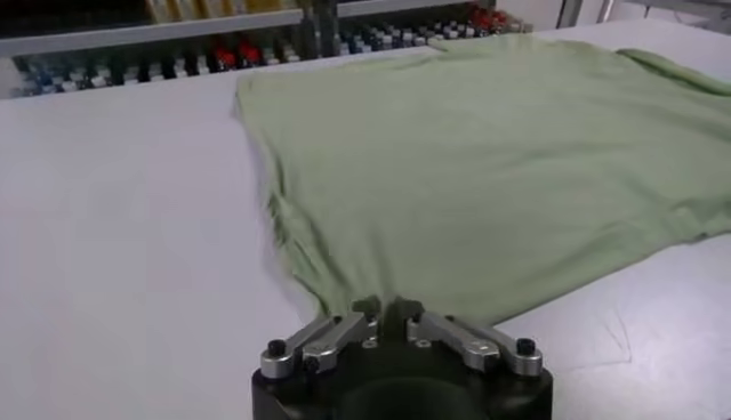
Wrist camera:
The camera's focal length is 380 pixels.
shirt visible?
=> Yes.
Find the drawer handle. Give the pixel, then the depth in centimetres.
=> I'd need a view that shows the drawer handle, and this one doesn't.
